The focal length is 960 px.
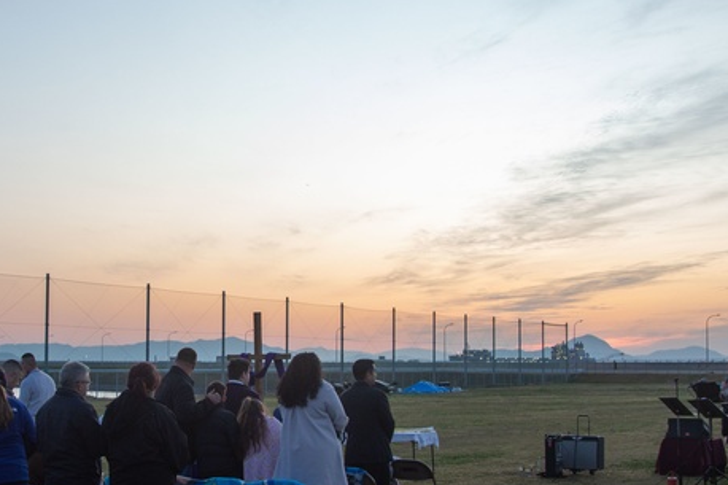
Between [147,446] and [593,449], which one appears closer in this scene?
[147,446]

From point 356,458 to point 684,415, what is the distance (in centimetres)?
604

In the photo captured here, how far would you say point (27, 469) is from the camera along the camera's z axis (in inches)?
255

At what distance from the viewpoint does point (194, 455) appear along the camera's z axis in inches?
302

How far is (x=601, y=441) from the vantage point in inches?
533

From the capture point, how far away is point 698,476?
12647 millimetres

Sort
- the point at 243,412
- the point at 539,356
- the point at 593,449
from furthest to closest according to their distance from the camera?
the point at 539,356 > the point at 593,449 > the point at 243,412

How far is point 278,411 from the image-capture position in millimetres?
8092

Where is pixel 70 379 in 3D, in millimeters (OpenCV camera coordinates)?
(-1972, 923, 6235)

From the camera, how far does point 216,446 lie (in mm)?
7604

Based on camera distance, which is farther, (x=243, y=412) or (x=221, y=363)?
(x=221, y=363)

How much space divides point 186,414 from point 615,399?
99.6 feet

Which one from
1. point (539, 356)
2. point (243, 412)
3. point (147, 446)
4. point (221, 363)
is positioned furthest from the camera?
point (539, 356)

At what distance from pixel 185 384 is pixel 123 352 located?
16345mm

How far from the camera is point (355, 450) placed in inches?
332

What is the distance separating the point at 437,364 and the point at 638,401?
339 inches

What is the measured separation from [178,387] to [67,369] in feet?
5.77

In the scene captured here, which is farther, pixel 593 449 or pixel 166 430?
pixel 593 449

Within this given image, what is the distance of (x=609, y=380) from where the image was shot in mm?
59164

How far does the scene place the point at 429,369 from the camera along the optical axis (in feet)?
134

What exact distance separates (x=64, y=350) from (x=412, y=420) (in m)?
8.67

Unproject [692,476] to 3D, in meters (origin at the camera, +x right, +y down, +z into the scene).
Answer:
(4.06, 2.96, 12.54)

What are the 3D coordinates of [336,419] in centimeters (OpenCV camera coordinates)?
(-22, 140, 752)
